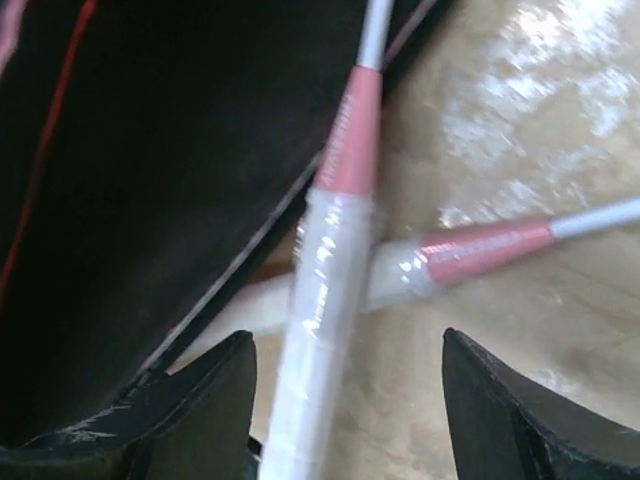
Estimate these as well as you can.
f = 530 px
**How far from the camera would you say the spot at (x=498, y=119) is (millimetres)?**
around 194 millimetres

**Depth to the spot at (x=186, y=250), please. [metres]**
around 0.236 metres

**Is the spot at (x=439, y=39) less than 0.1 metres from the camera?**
no

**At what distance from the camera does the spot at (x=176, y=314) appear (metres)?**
around 0.232 metres

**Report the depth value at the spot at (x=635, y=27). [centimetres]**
around 16.6 centimetres

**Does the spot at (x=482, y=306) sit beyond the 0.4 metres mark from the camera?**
no

